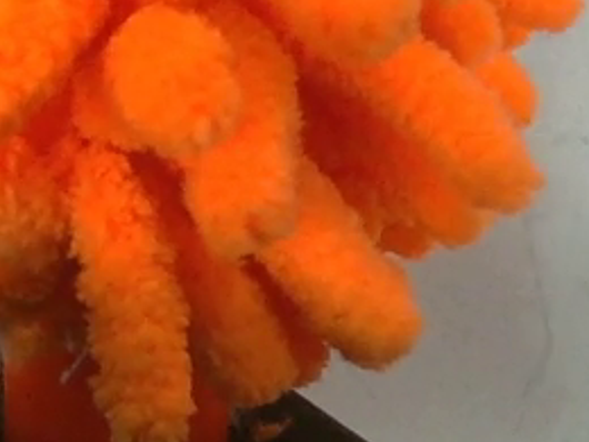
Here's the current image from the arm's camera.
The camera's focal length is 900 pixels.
**Question:** For this image, is the camera closer to the spot at pixel [46, 350] or not, when compared with the spot at pixel [558, 241]? Answer yes or no.
**Answer:** yes

**Question:** I'm checking: the spot at pixel [7, 202] further than 50 mm from the camera? Answer yes or no.
**Answer:** yes

**Question:** Range to the spot at pixel [386, 141]? Tell me briefly.
**Answer:** Somewhere near 84 mm.

**Question:** How far into the scene is the spot at pixel [80, 87], counting from the camera? Answer in a sentence.
**Answer:** The spot at pixel [80, 87] sits about 69 mm away.

